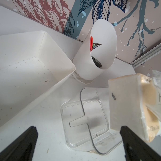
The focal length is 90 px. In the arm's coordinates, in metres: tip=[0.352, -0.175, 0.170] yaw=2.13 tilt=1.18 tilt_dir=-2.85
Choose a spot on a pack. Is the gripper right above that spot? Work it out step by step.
Pack: pixel (126, 104)
Spot straight below the gripper: (41, 140)
Offset right in the image ≈ 0.077 m
Offset up in the image ≈ 0.036 m
Image right, in the arm's axes = (cos(yaw), sin(yaw)) = (cos(2.13), sin(2.13)) = (-0.531, 0.848)
Image up, in the arm's axes = (-sin(yaw), cos(yaw)) = (-0.848, -0.531)
Move = offset right × image right + offset up × image up = 0.077 × (-0.531, 0.848) + 0.036 × (-0.848, -0.531) = (-0.071, 0.046) m
New position = tip + move = (0.352, -0.175) + (-0.071, 0.046) = (0.281, -0.129) m
Distance to move = √((-0.071)² + 0.046²) = 0.085 m
Lined up (within 0.02 m)? 0.085 ≥ 0.02, so no
